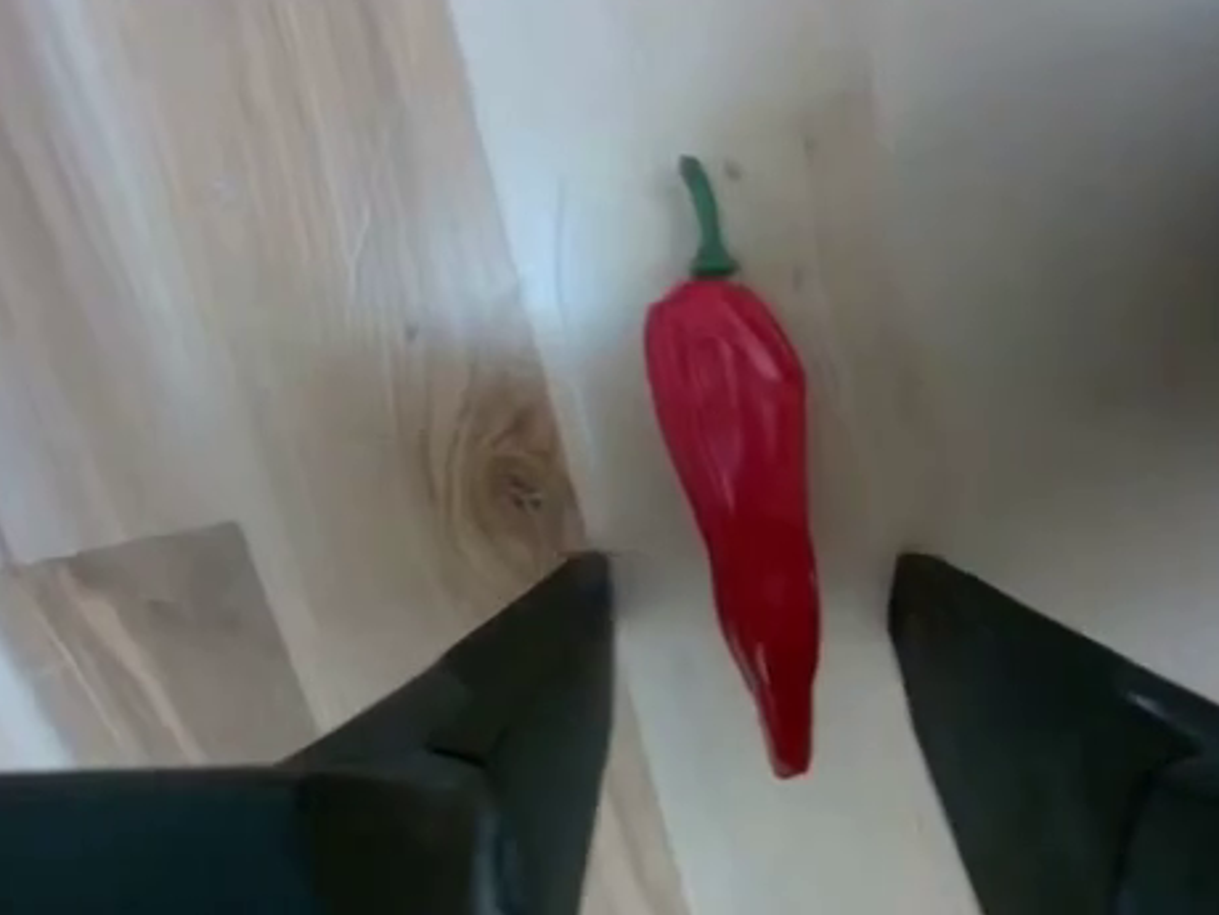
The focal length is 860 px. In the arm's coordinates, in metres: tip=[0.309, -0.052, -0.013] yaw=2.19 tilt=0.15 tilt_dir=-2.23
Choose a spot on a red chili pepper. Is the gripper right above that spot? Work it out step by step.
Red chili pepper: at (735, 505)
Where the gripper would land: (758, 599)
Error right in the picture ≈ -0.003 m
Error up in the picture ≈ 0.016 m
Picture right, in the arm's axes = (cos(yaw), sin(yaw)) = (cos(2.19), sin(2.19)) = (-0.580, 0.814)
Picture up, in the arm's axes = (-sin(yaw), cos(yaw)) = (-0.814, -0.580)
Move = error right * picture right + error up * picture up = -0.003 * (-0.580, 0.814) + 0.016 * (-0.814, -0.580) = (-0.011, -0.012) m
New position = tip + move = (0.309, -0.052) + (-0.011, -0.012) = (0.298, -0.064) m
Length of the move = sqrt((-0.011)^2 + (-0.012)^2) = 0.016 m
Lined up (within 0.02 m)? 0.016 < 0.02, so yes
